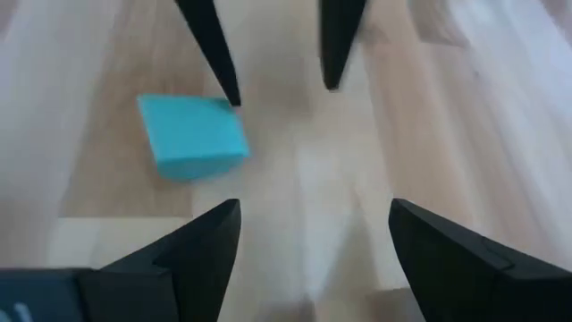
### How far do the arm's fingertips sit from the cyan block located at [190, 135]?
The fingertips are 55 millimetres from the cyan block located at [190, 135].

